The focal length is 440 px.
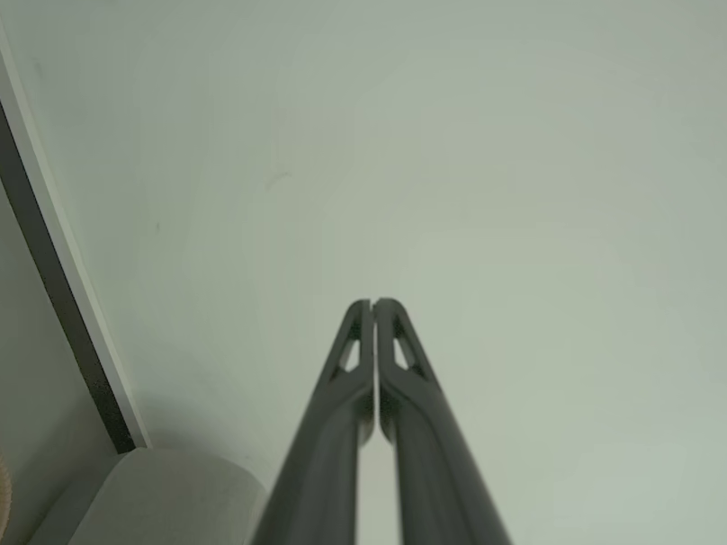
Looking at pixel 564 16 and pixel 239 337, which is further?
pixel 239 337

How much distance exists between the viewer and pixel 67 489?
2.153 feet

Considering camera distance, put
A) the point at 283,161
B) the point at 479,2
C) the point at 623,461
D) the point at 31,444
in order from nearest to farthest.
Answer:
the point at 479,2 → the point at 283,161 → the point at 31,444 → the point at 623,461

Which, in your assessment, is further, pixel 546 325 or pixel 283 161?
pixel 546 325

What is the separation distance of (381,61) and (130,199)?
0.375 metres

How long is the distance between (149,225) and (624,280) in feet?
2.225

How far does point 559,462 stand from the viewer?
0.826m

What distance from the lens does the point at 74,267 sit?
0.638 meters

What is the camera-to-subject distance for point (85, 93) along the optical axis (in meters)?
0.526

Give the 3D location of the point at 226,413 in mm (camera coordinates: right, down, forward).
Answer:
(-249, 255, 794)

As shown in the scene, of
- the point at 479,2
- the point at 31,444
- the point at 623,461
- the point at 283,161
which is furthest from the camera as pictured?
the point at 623,461

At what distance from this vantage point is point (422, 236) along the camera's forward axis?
60.7cm

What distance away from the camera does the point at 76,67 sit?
0.512 meters

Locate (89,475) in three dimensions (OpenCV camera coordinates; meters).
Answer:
(-0.428, 0.318, 0.671)

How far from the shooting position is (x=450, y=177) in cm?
56.4

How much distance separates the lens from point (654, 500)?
86.9 centimetres

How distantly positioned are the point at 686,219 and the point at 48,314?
0.932m

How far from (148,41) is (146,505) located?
2.004 ft

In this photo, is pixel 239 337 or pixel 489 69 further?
pixel 239 337

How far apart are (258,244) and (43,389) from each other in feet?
1.348

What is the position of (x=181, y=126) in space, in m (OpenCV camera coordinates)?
(-0.225, -0.182, 0.543)

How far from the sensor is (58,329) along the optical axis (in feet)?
2.265

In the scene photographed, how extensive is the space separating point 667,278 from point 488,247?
0.265 m
